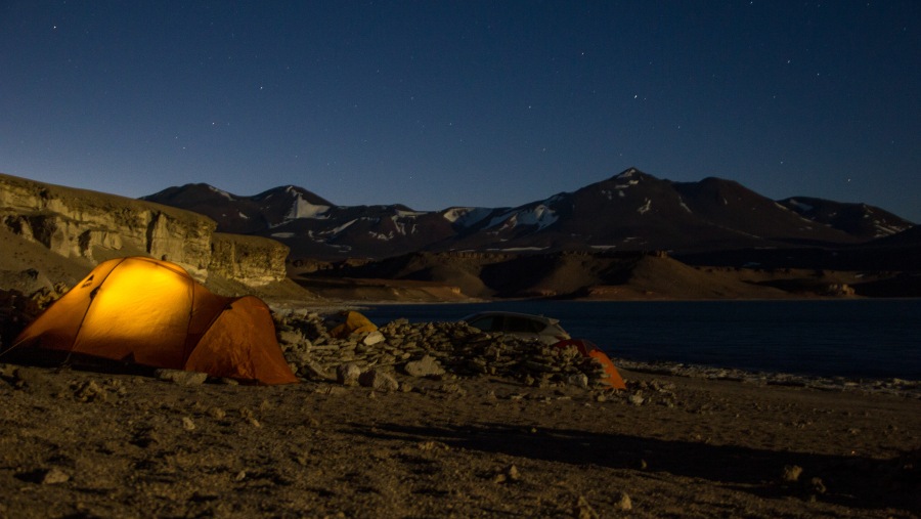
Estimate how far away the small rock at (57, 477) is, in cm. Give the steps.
Endpoints: (41, 479), (69, 477)
True span ≈ 22.2 cm
Span in the image = sqrt((69 - 41)^2 + (479 - 477)^2) = 28 px
Focal length ≈ 690 px
Distance = focal length * true span / span in the image = 690 * 22.2 / 28 = 547.1 cm
